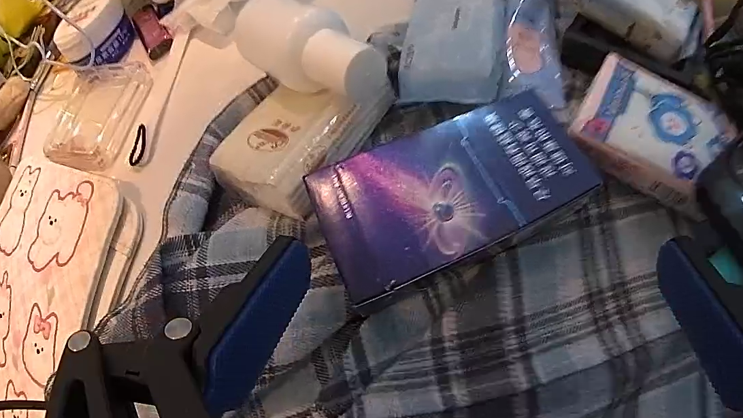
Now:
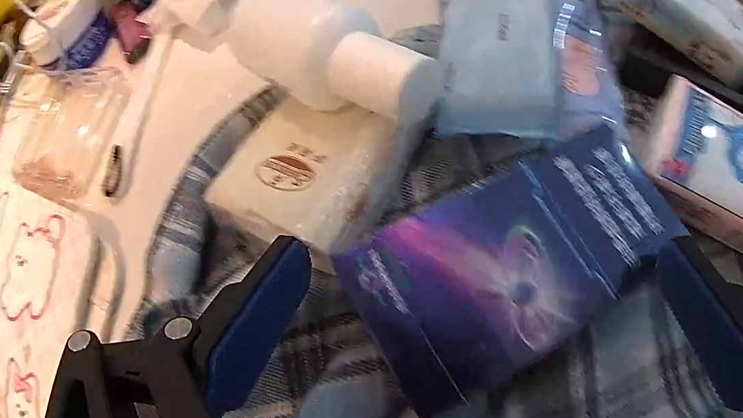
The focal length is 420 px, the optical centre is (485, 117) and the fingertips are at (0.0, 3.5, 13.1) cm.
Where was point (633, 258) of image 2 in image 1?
[546, 194]
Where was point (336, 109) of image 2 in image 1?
[316, 91]
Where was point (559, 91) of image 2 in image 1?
[500, 68]
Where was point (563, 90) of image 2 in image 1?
[506, 68]
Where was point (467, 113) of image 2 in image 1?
[421, 86]
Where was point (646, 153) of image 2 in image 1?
[574, 117]
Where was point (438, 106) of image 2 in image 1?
[397, 82]
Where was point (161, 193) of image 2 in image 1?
[180, 158]
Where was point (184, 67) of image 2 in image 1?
[200, 61]
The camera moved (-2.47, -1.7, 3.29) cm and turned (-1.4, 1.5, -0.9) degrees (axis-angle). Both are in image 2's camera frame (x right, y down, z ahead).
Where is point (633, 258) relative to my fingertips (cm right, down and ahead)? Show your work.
Match in image 1: (546, 194)
Lens distortion: too large to triangulate
Depth ≈ 11.0 cm
Right of the camera ≈ 4.3 cm
Down from the camera ≈ 4.0 cm
Offset = (right, down, depth) − fingertips = (4.3, 4.0, 11.0) − (0.0, 3.5, 13.1) = (4.3, 0.5, -2.1) cm
If I closed now, would that point be between the fingertips? maybe
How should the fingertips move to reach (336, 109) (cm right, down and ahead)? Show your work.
Match in image 1: (316, 91)
Lens distortion: small
Without the rotation = (316, 91) rotated by (1.4, -1.5, 0.9) degrees = (303, 78)
Parallax in x = 303 − 336 = -33 px
Pixels from centre = 303 − 485 = -182 px
Depth = (focal length × move right − pixels from centre × move ahead) ÷ parallax = (420 × (-2.47) − (-182) × 3.29) ÷ (-33) = (-1037.4 − (-598.78)) ÷ (-33) = -438.62 ÷ (-33) = 13.3 cm
Right of the camera ≈ -5.0 cm
Down from the camera ≈ -0.3 cm
Offset = (right, down, depth) − fingertips = (-5.0, -0.3, 13.3) − (0.0, 3.5, 13.1) = (-5.0, -3.8, 0.2) cm
If I closed now, would that point be between the fingertips? no
